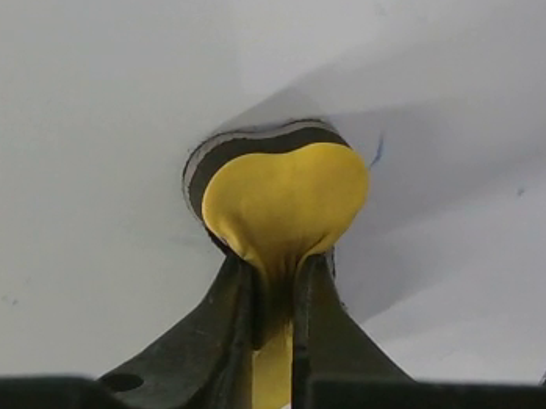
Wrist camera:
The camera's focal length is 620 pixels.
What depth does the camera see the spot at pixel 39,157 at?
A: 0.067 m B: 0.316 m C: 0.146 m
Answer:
C: 0.146 m
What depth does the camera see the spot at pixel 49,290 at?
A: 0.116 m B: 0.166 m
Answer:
B: 0.166 m
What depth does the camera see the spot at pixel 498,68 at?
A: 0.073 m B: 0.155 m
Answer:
B: 0.155 m
